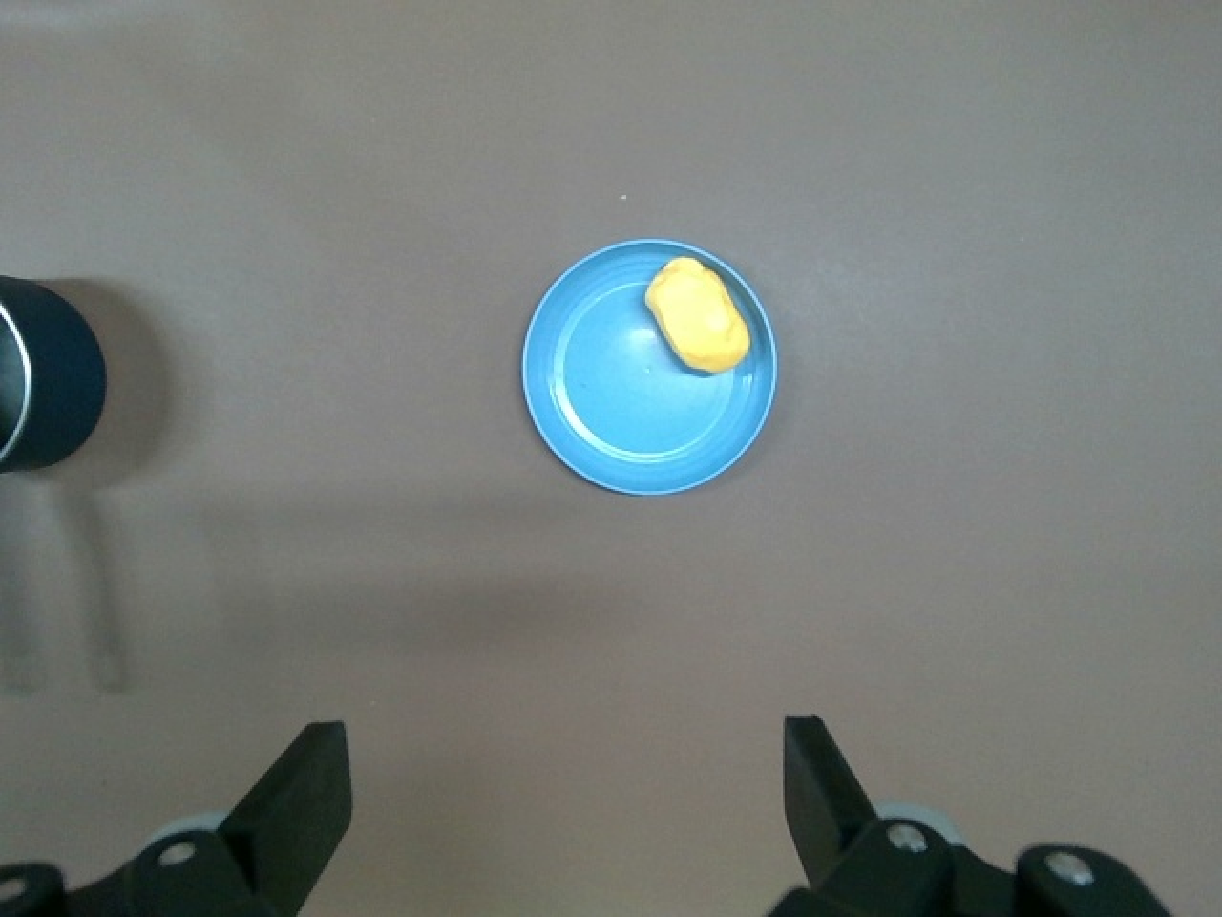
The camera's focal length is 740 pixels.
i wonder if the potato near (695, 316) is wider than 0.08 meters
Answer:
Nope.
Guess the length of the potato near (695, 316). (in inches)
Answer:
3.7 inches.
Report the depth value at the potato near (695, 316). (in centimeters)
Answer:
54.8 centimeters.
